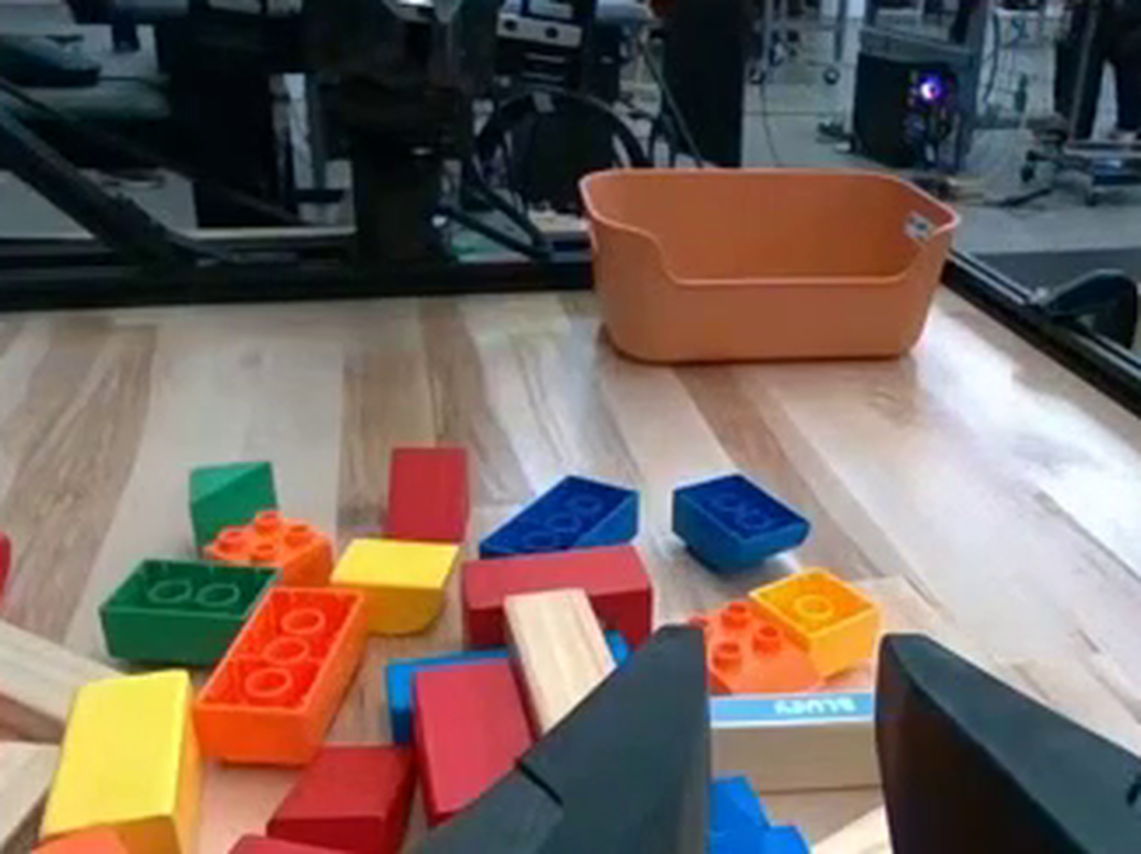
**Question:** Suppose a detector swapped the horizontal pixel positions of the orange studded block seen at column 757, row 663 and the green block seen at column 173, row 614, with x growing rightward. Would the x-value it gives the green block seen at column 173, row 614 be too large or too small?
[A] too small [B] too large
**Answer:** [B]

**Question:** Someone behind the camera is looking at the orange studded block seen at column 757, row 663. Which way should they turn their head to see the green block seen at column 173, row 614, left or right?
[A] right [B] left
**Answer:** [B]

